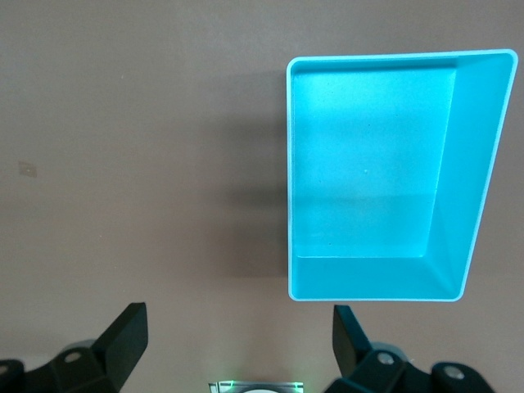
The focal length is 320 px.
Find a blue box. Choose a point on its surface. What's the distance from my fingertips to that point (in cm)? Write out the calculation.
Where the fingertips would meet: at (243, 313), depth ≈ 16.4 cm
Blue box: at (394, 134), depth ≈ 46.3 cm
Ahead = object depth - fingertip depth = 46.3 - 16.4 = 29.9 cm
Right of the fingertips ≈ 20.2 cm
Down from the fingertips ≈ -15.2 cm
Total distance = √(ahead² + right² + down²) = √(29.9² + 20.2² + (-15.2)²) = 39.2 cm
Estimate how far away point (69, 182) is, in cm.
51.8
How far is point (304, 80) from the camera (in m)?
0.444
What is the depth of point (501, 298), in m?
0.550
